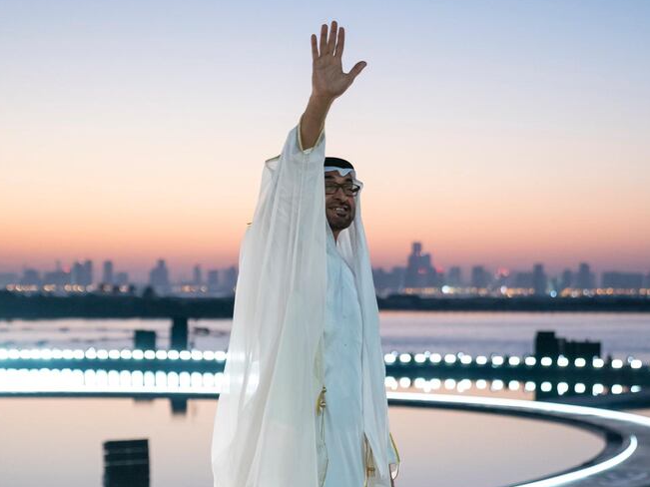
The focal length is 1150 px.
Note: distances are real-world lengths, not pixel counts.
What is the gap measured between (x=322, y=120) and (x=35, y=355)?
19.3 metres

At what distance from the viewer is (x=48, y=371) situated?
21028mm

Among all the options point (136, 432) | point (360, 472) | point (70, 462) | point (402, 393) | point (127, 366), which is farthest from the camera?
point (127, 366)

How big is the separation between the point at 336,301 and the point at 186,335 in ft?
70.0

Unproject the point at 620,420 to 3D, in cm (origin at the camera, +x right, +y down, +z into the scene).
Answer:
(266, 160, 1035)

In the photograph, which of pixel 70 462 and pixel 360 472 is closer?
pixel 360 472

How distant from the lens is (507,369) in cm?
2227

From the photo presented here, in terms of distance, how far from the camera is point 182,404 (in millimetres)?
13849

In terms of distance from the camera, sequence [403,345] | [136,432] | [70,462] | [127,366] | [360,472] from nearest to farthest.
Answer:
[360,472] < [70,462] < [136,432] < [127,366] < [403,345]

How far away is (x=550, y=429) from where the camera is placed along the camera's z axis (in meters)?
10.9

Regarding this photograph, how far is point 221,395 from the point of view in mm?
3719

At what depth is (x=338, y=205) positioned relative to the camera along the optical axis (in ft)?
12.5

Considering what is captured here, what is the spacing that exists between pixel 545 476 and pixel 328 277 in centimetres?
412

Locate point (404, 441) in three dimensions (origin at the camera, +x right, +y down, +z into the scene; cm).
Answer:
(74, 184, 1066)

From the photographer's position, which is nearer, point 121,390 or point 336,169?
point 336,169

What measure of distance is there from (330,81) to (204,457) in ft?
22.5

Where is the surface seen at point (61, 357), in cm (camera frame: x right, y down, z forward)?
(-509, 221, 2205)

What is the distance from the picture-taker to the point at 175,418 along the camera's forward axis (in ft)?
41.0

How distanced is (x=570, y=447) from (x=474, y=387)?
10194 mm

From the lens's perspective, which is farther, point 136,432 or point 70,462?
point 136,432

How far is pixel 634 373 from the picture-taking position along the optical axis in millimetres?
21237

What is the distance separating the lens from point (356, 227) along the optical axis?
398 cm

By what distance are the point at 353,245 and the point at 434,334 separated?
2670 inches
